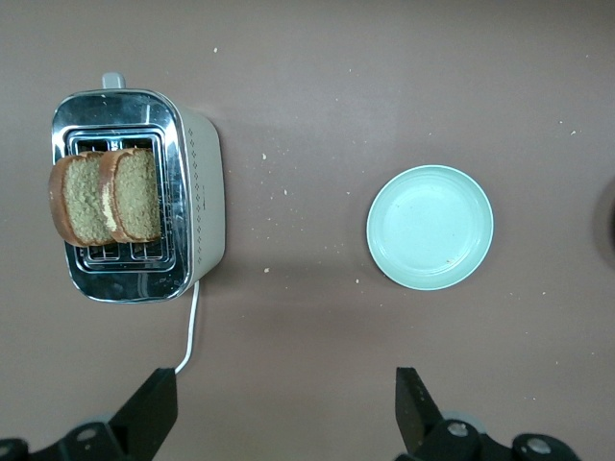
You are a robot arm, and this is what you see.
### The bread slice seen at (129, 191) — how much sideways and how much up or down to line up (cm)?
left: 18.6 centimetres and up: 8.8 centimetres

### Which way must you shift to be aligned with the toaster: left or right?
left

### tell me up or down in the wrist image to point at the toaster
up

